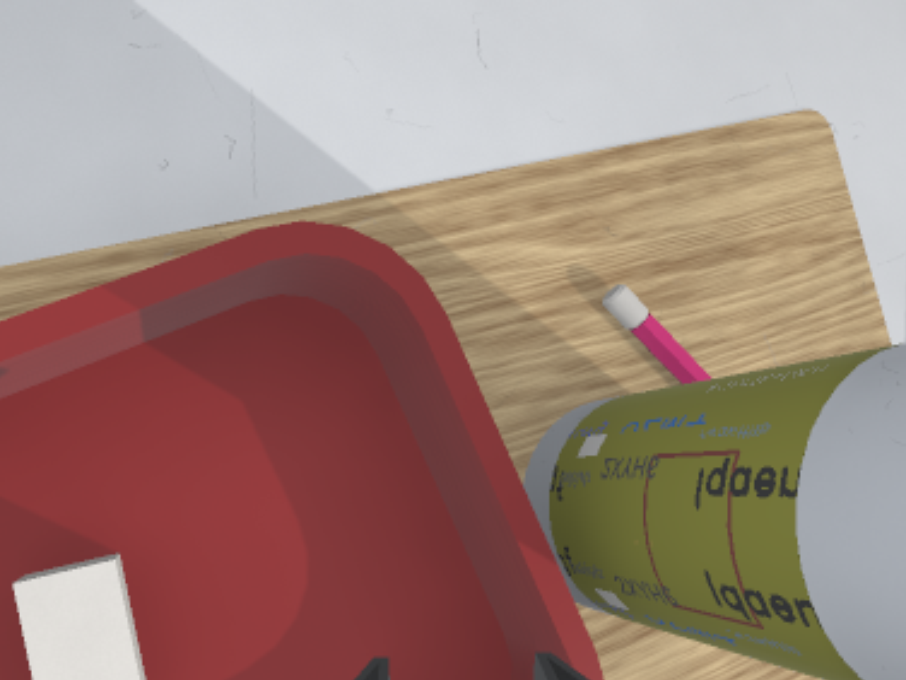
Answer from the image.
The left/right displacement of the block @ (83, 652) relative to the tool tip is 3 inches left.
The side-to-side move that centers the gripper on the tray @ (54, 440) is 3 inches left.
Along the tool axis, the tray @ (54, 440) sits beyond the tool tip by 2 inches.
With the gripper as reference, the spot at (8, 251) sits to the left.
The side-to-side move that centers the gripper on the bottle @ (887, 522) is 2 inches right.
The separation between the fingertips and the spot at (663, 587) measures 2 inches.
